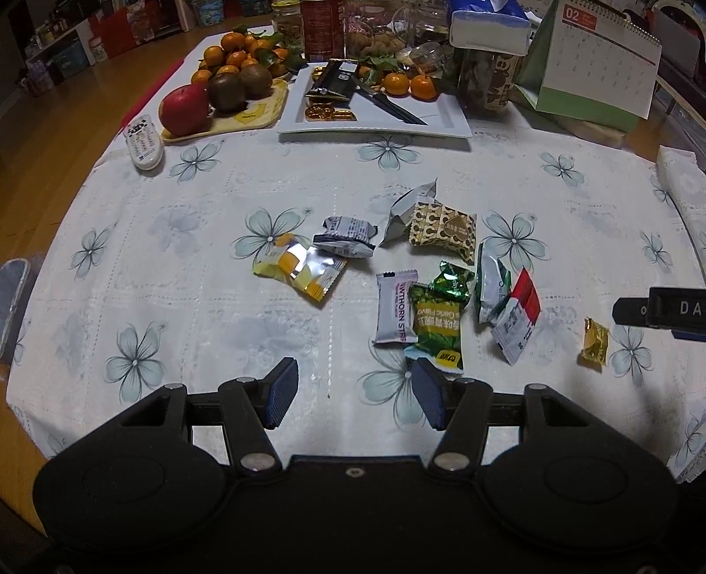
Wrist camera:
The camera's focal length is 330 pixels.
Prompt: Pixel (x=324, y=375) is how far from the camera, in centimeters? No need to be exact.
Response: 25 cm

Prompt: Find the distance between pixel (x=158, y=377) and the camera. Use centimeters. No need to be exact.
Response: 24 cm

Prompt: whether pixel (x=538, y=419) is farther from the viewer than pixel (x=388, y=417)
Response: no

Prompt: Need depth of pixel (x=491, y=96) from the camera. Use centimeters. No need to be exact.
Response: 39 cm

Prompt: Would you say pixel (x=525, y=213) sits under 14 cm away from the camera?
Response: no

